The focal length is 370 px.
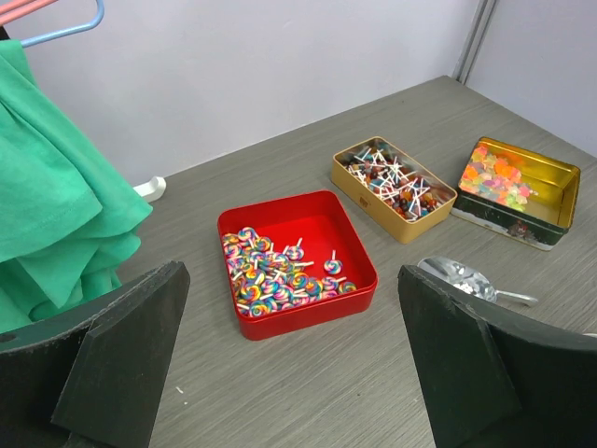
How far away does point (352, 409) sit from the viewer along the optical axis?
0.415 metres

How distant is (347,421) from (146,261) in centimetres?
35.3

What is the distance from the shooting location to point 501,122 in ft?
2.613

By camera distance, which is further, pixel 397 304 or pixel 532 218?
pixel 532 218

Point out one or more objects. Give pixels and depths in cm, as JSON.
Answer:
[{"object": "candies", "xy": [271, 272], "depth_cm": 51.1}]

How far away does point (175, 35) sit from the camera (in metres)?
0.521

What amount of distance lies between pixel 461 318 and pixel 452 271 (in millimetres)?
424

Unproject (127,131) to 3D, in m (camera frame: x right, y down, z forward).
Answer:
(-0.270, -0.149, 0.571)

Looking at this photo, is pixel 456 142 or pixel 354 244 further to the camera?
pixel 456 142

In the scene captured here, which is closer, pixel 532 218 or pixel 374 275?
pixel 374 275

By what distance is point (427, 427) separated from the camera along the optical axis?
1.323 feet

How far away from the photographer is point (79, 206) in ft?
0.937

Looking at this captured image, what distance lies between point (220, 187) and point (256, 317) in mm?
298

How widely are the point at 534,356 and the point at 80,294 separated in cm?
39.3

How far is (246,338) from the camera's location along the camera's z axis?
467mm

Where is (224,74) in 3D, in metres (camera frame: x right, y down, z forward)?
(-0.123, -0.249, 0.600)

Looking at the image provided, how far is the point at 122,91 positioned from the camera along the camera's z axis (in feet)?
1.738

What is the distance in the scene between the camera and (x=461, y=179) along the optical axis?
0.596 meters
